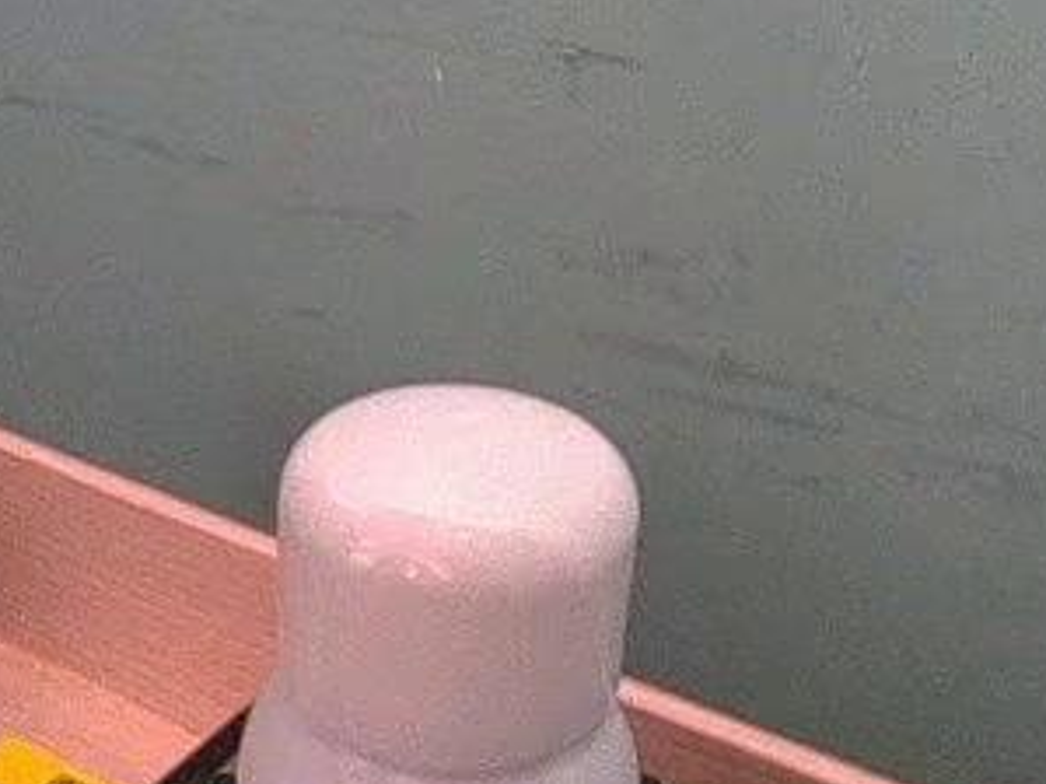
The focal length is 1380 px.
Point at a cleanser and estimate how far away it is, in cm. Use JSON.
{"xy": [439, 740], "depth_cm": 12.0}
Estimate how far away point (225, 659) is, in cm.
28.1
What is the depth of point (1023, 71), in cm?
23.6
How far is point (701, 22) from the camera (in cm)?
26.6
